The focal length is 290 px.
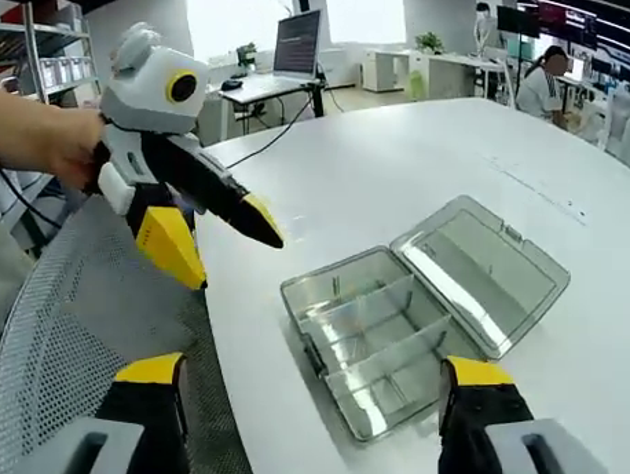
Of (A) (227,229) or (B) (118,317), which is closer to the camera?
(B) (118,317)

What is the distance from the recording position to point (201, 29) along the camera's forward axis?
3.027 m

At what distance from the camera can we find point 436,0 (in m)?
3.563

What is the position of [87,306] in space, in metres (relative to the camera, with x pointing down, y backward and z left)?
(0.061, -0.185, 0.193)

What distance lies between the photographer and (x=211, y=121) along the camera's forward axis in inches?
89.45

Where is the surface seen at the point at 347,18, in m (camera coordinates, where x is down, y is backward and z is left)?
(-3.428, -3.608, -0.545)

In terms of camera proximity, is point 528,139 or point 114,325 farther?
point 528,139

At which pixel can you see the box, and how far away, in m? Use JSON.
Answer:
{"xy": [420, 316], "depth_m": 0.259}

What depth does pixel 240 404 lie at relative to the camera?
0.721ft

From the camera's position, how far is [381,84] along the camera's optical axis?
4.215m

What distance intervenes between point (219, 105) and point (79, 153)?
7.132 feet

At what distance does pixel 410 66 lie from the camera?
3.406 meters

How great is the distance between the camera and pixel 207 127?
2.397m

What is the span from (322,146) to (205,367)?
21.31 inches

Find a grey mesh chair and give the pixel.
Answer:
(103, 321)

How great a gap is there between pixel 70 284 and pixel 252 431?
0.649 feet

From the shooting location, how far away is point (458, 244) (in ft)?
0.920

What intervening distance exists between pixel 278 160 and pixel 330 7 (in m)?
4.418

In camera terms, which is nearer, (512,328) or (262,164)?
(512,328)
